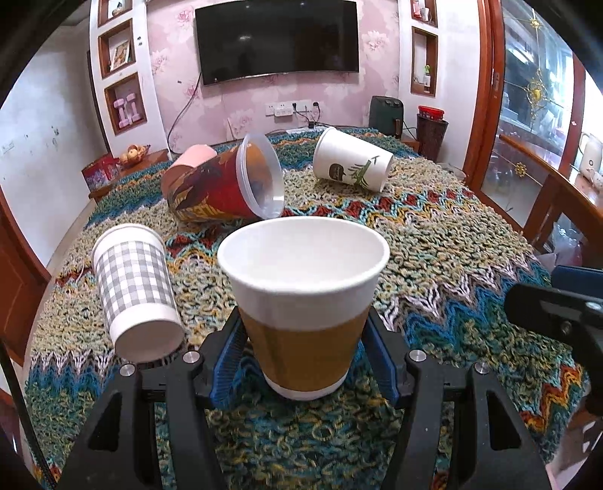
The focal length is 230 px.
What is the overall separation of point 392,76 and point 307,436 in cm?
202.9

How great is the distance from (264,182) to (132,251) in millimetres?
159

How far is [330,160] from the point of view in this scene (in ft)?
0.825

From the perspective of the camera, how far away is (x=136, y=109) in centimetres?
101.6

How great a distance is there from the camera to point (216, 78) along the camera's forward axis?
1087 millimetres

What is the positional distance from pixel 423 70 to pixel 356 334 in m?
2.108

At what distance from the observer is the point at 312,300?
72 mm

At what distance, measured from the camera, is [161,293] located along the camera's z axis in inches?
4.96

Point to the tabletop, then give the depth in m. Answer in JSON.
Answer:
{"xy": [452, 256], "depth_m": 0.189}

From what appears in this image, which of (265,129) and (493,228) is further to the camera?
(265,129)

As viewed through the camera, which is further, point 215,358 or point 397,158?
point 397,158

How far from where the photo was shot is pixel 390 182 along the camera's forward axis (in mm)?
293

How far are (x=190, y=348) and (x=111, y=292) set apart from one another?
0.224 ft

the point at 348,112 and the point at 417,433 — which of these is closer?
the point at 417,433

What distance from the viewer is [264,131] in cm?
146.7

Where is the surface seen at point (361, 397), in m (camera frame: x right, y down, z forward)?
(0.035, 0.087, 0.115)

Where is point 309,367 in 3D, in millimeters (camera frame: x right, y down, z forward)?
(3, 49, 90)

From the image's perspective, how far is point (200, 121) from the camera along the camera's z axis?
1.293m

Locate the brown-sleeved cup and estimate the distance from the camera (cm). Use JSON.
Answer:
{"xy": [303, 301], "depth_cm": 7.2}
